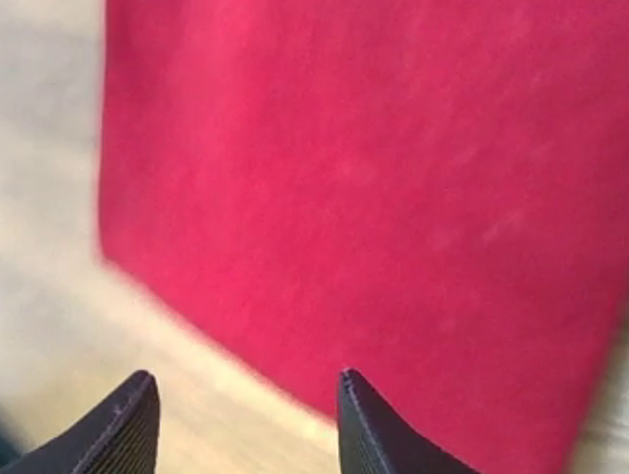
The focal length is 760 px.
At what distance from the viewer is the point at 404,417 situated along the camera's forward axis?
0.249 metres

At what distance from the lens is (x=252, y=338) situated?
0.996 ft

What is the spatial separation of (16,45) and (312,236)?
10.13 inches

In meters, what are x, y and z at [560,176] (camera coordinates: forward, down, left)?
(0.201, -0.015, -0.064)

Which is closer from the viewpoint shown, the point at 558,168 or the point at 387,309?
the point at 558,168

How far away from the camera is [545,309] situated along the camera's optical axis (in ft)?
0.681

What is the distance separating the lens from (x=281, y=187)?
0.905 ft

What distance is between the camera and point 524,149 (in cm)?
20.7

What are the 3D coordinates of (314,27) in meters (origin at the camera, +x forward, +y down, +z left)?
(0.255, -0.069, 0.000)

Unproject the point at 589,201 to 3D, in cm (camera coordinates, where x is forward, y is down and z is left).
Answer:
(19.6, -0.9, -7.0)

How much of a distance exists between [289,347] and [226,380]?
0.049 metres

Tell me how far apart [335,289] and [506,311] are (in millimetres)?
67

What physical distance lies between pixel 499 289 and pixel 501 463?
53 millimetres

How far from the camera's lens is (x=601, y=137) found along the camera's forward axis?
0.631ft

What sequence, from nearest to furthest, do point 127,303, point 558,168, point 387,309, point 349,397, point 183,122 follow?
point 349,397 < point 558,168 < point 387,309 < point 183,122 < point 127,303

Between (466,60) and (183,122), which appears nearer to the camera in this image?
(466,60)

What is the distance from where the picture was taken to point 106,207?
0.370 meters

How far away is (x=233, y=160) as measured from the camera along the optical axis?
0.971 ft

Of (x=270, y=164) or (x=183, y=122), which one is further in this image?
(x=183, y=122)

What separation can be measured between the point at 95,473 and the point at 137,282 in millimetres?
277

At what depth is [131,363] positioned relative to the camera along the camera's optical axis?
14.96 inches

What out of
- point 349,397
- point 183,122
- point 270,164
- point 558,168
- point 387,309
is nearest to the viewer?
point 349,397

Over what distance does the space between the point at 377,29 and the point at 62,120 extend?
224mm
